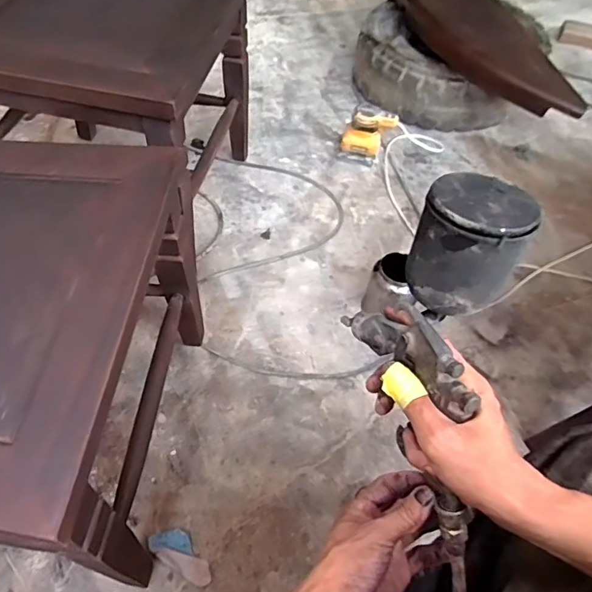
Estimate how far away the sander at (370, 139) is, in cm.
134.8
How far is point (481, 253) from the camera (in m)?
0.34
